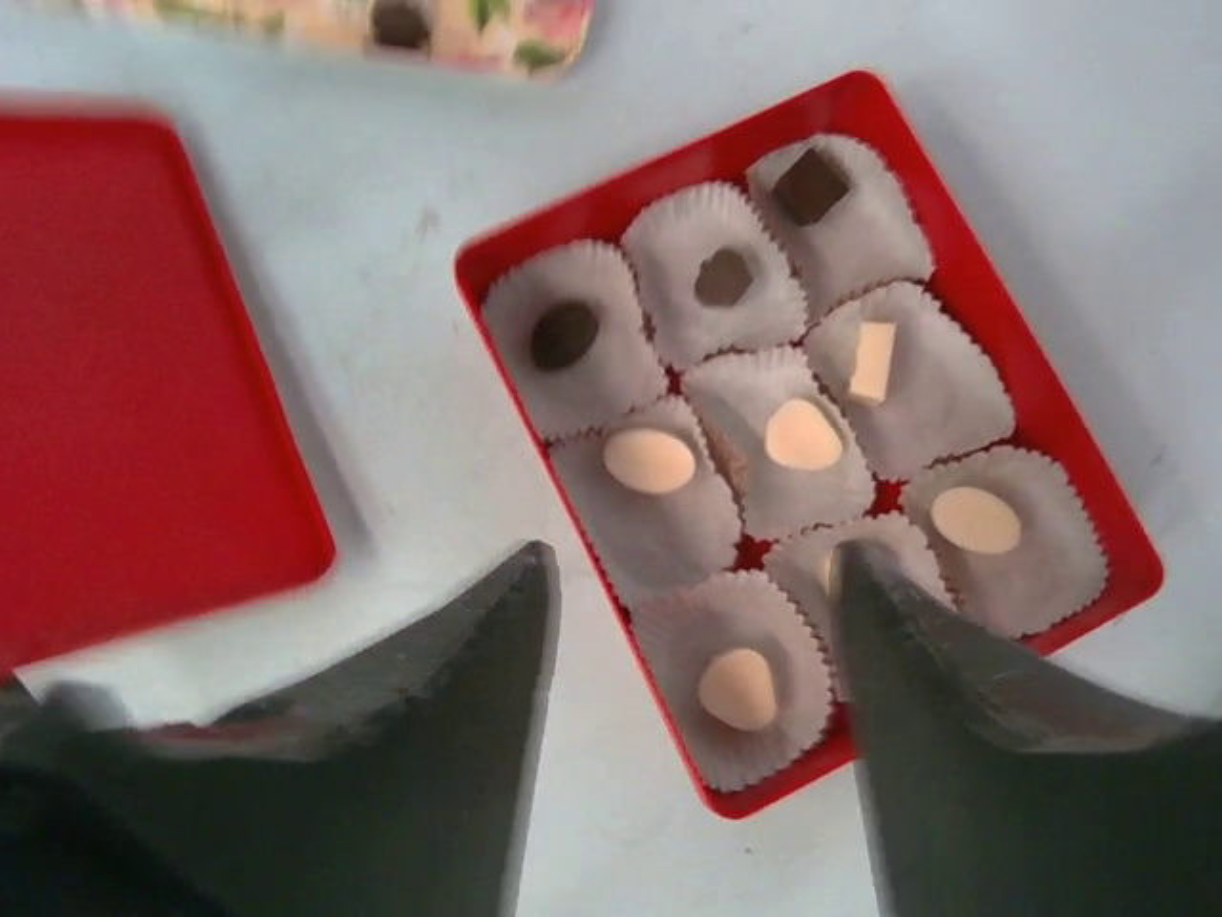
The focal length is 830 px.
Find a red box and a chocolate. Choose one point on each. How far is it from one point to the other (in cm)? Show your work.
Red box: pixel (846, 106), depth ≈ 37.2 cm
Chocolate: pixel (814, 186), depth ≈ 37.9 cm
Difference in the image plane ≈ 3.7 cm
Depth difference = 37.9 - 37.2 = 0.7 cm
Distance = sqrt(difference in the image plane^2 + depth difference^2) = sqrt(3.7^2 + 0.7^2) = 3.8 cm
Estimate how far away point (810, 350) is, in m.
0.373
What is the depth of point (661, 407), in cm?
37.2
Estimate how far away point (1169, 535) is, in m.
0.377
